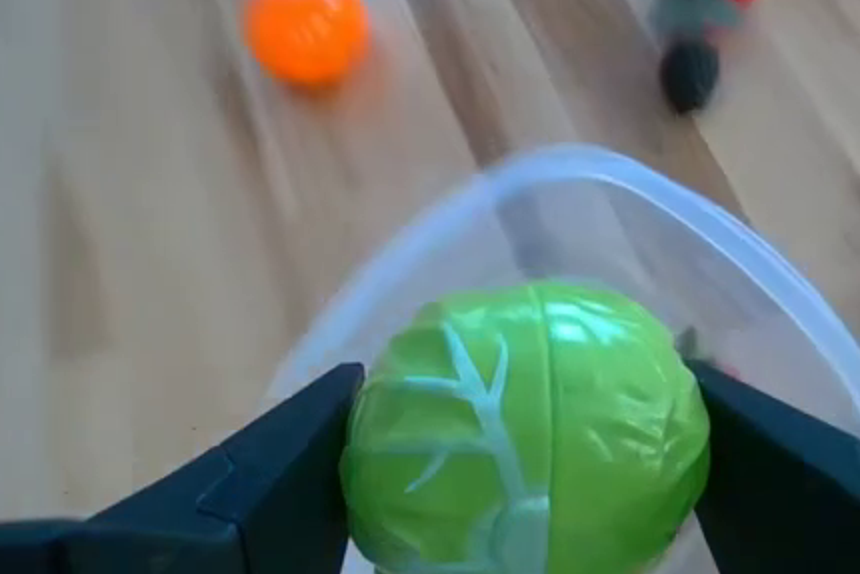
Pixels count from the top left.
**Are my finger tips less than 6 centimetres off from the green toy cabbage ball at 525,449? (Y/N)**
Y

